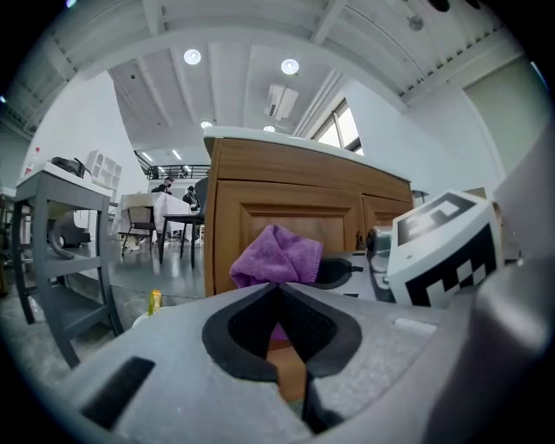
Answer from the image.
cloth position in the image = (276, 257)
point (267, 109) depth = 165 inches
